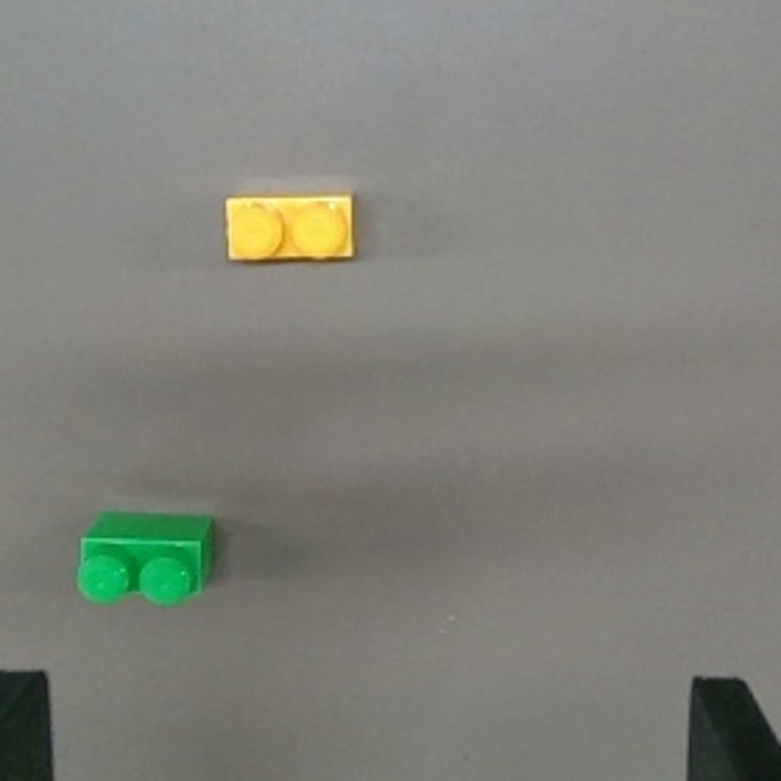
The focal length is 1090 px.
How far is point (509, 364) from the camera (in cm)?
60.5
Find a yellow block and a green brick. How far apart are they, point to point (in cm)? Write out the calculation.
Yellow block: pixel (263, 224), depth ≈ 53.7 cm
Green brick: pixel (146, 556), depth ≈ 57.1 cm
Gap across the image ≈ 18.6 cm
Depth gap = 57.1 - 53.7 = 3.4 cm
Distance = √(gap across the image² + depth gap²) = √(18.6² + 3.4²) = 18.9 cm
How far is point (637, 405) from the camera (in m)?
0.613
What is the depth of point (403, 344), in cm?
60.0
